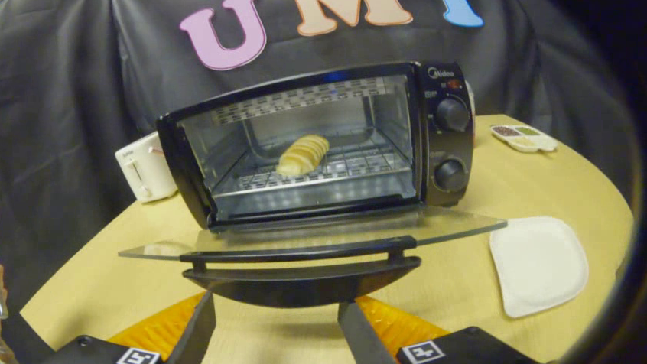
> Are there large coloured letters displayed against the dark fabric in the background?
Yes, large coloured letters are displayed against the dark fabric.
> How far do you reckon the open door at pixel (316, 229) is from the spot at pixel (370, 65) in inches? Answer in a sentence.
Measured in 3D, the distance from the open door at pixel (316, 229) to the spot at pixel (370, 65) is 9.2 inches.
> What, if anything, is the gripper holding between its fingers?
The gripper is not visibly holding anything between its fingers.
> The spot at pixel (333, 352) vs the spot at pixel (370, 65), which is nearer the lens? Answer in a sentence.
Between the spot at pixel (333, 352) and the spot at pixel (370, 65), the one closer to the camera is the spot at pixel (333, 352).
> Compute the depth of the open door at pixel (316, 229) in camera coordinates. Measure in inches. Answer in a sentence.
From where the picture was taken, the open door at pixel (316, 229) is about 12.7 inches away.
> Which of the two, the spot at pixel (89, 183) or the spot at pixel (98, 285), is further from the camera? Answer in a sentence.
Between the spot at pixel (89, 183) and the spot at pixel (98, 285), the one lying at greater depth is the spot at pixel (89, 183).
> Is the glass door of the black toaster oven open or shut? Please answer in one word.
Open
